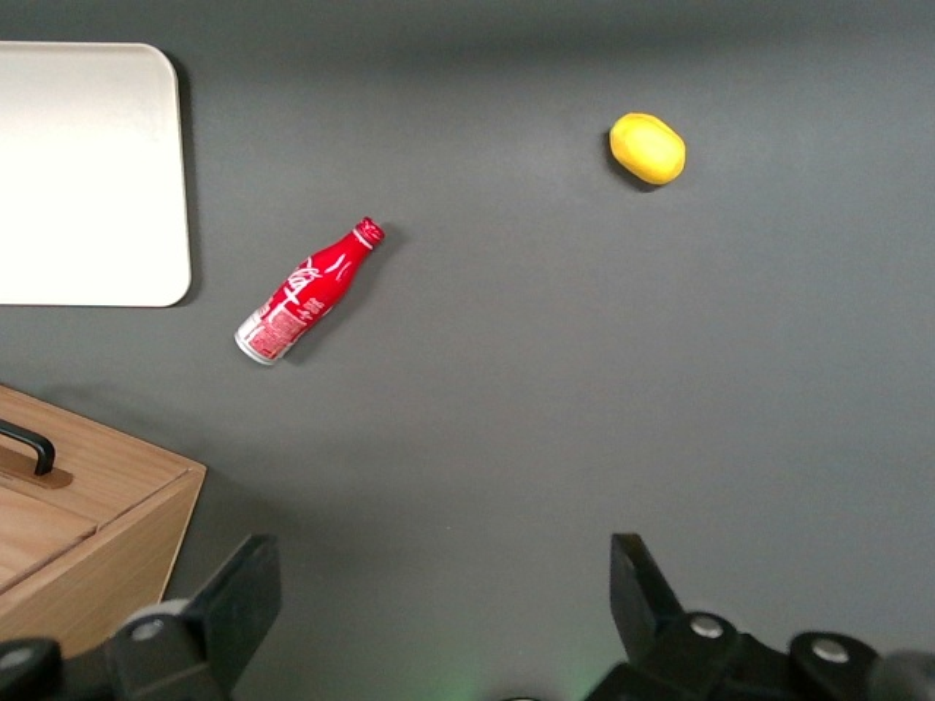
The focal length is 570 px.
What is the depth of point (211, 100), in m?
0.585
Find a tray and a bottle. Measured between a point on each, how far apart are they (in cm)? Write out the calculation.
Tray: at (88, 175), depth ~ 59.9 cm
Bottle: at (307, 292), depth ~ 56.5 cm
Offset across the image ~ 27.9 cm
Depth offset = 59.9 - 56.5 = 3.4 cm
Total distance = sqrt(offset across the image**2 + depth offset**2) = sqrt(27.9**2 + 3.4**2) = 28.1 cm
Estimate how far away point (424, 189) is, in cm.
59.3
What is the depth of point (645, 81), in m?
0.570
